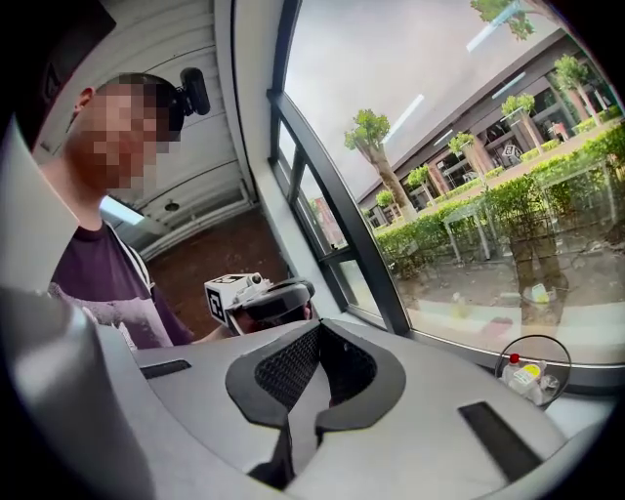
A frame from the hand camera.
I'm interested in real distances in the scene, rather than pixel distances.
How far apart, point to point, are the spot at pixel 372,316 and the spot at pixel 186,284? They're about 271.4 centimetres apart.
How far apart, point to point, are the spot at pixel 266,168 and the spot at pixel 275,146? They're about 30.9 centimetres apart.
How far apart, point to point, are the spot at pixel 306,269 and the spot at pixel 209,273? They're about 170.1 centimetres apart.
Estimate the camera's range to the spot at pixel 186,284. Somewhere near 189.4 centimetres.
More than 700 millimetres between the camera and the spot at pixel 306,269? yep
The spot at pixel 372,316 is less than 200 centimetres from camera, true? yep
